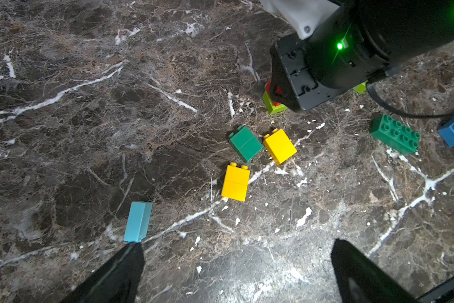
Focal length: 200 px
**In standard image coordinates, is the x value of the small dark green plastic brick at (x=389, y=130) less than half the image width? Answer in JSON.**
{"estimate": "no"}

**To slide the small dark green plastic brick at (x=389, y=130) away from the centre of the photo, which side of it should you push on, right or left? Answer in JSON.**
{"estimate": "left"}

